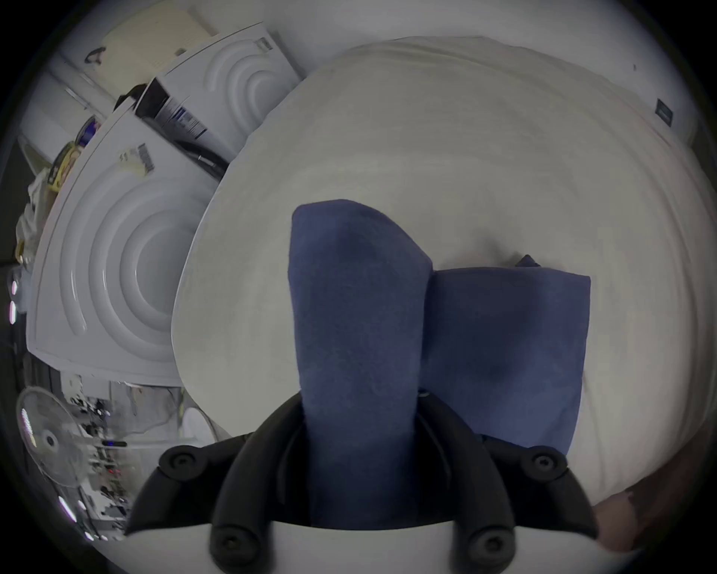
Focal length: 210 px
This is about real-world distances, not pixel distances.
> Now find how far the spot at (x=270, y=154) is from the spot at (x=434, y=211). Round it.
30 centimetres
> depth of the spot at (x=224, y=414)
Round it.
It's 22 centimetres away.
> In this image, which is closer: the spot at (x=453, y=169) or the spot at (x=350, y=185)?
That's the spot at (x=453, y=169).
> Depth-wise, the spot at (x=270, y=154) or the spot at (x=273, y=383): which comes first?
The spot at (x=273, y=383), I think.
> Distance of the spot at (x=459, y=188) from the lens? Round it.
The spot at (x=459, y=188) sits about 17 centimetres away.
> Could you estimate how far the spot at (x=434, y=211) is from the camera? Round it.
17 centimetres.
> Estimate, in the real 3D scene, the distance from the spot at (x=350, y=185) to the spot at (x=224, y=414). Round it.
roughly 33 centimetres
